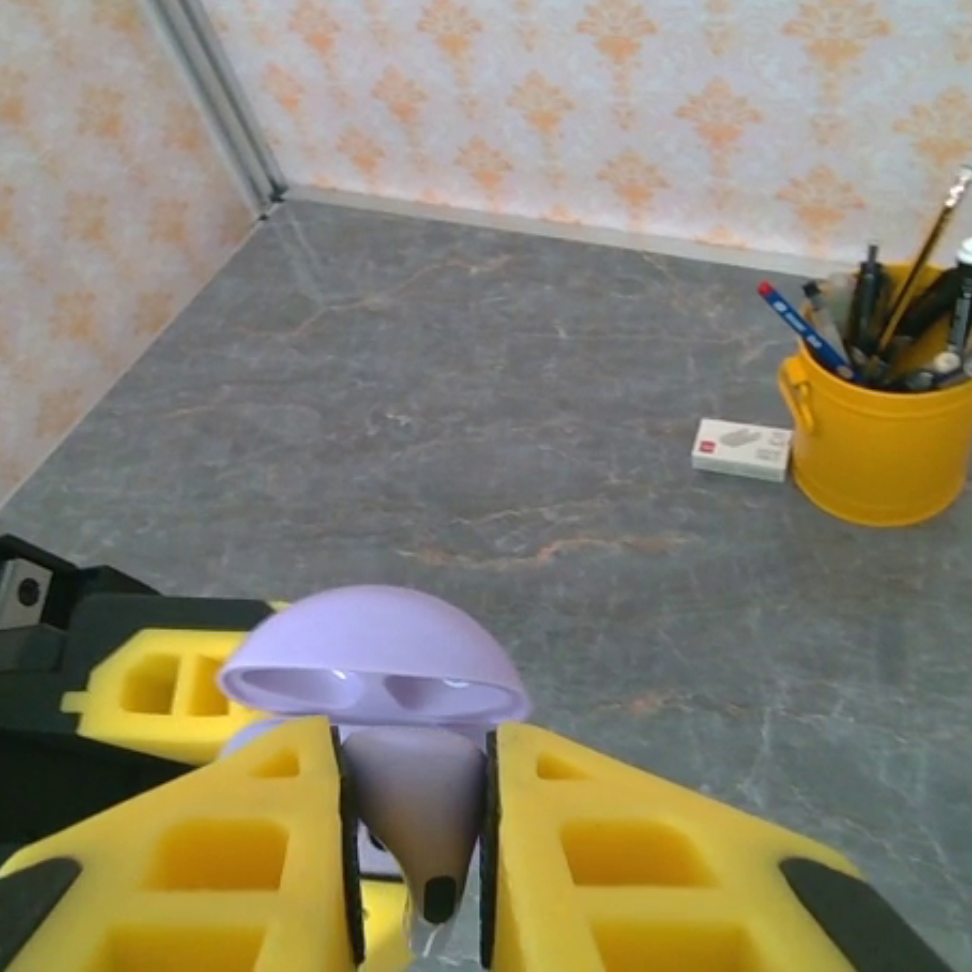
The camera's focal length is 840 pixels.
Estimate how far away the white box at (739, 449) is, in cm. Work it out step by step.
Actual span ≈ 5.6 cm
Edge pixels: (693, 442), (789, 457)
Span in pixels = sqrt((789 - 693)^2 + (457 - 442)^2) = 97 px
Distance from the camera = focal length * actual span / span in pixels = 840 * 5.6 / 97 = 48.5 cm
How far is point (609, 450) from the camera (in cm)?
55.8
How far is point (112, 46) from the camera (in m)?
0.754
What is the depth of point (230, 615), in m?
0.153
